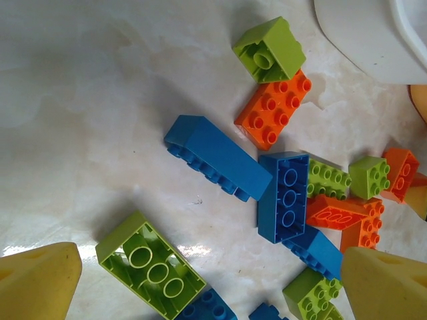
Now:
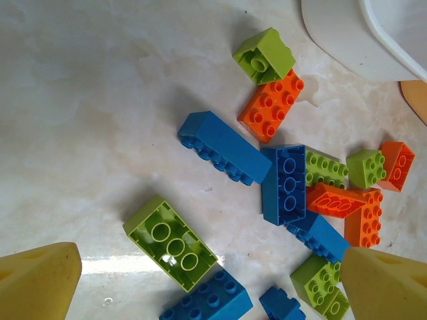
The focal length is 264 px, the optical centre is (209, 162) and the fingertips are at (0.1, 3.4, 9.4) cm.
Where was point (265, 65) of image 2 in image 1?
[271, 61]
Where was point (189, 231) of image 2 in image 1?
[174, 253]
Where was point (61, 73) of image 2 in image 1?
[17, 61]
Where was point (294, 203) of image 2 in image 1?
[293, 217]
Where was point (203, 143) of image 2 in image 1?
[193, 154]
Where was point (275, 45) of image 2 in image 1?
[283, 39]
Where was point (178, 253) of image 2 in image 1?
[161, 279]
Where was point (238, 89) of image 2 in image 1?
[237, 88]
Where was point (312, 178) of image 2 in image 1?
[313, 189]
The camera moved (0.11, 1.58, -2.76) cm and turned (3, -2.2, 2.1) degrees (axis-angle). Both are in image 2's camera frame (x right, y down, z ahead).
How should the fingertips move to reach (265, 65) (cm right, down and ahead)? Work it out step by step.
In image 1: (271, 61)
Lens distortion: small
Corrected for the turn = (271, 61) rotated by (-3, 2.2, -2.1) degrees = (277, 73)
Shift in x = 277 − 265 = 12 px
Pixels from centre = 277 − 209 = 68 px
Depth = (focal length × move right − pixels from centre × move ahead) ÷ shift = (264 × 0.11 − 68 × (-2.76)) ÷ 12 = (29.04 − (-187.68)) ÷ 12 = 216.72 ÷ 12 = 18.1 cm
Right of the camera = (x − centre x) × depth ÷ focal length = (265 − 209) × 18.1 ÷ 264 = 3.8 cm
Down from the camera = (y − centre y) × depth ÷ focal length = (65 − 162) × 18.1 ÷ 264 = -6.7 cm
From the fingertips = (right, down, depth) − fingertips = (3.8, -6.7, 18.1) − (0.1, 3.4, 9.4) = (3.7, -10.1, 8.7) cm
Is that point where the fingertips would close? no
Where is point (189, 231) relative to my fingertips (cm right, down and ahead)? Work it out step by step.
In image 1: (174, 253)
Lens distortion: small
Corrected for the turn = (174, 253) rotated by (-3, 2.2, -2.1) degrees = (187, 269)
Shift in y = 269 − 231 = 38 px
Pixels from centre = 269 − 162 = 107 px
Depth = (focal length × move down − pixels from centre × move ahead) ÷ shift = (264 × 1.58 − 107 × (-2.76)) ÷ 38 = (417.12 − (-295.32)) ÷ 38 = 712.44 ÷ 38 = 18.7 cm
Right of the camera = (x − centre x) × depth ÷ focal length = (189 − 209) × 18.7 ÷ 264 = -1.4 cm
Down from the camera = (y − centre y) × depth ÷ focal length = (231 − 162) × 18.7 ÷ 264 = 4.9 cm
From the fingertips = (right, down, depth) − fingertips = (-1.4, 4.9, 18.7) − (0.1, 3.4, 9.4) = (-1.5, 1.5, 9.3) cm
Is that point where the fingertips would close? no
